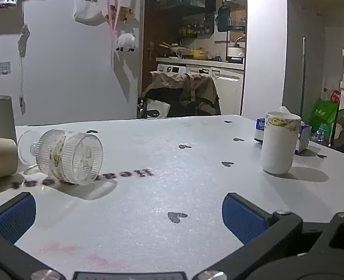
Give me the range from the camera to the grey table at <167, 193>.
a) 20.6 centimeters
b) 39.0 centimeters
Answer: b) 39.0 centimeters
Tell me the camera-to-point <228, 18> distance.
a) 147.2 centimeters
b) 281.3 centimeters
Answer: b) 281.3 centimeters
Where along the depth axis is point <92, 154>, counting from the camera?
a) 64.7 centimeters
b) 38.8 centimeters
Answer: b) 38.8 centimeters
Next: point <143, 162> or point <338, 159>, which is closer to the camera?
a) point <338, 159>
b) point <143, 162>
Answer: b) point <143, 162>
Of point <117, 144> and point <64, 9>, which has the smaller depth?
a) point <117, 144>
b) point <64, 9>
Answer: a) point <117, 144>
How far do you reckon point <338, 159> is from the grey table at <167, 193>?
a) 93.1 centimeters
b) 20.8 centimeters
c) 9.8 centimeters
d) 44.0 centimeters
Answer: d) 44.0 centimeters
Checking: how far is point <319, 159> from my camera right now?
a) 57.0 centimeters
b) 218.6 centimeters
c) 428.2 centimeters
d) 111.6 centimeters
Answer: a) 57.0 centimeters
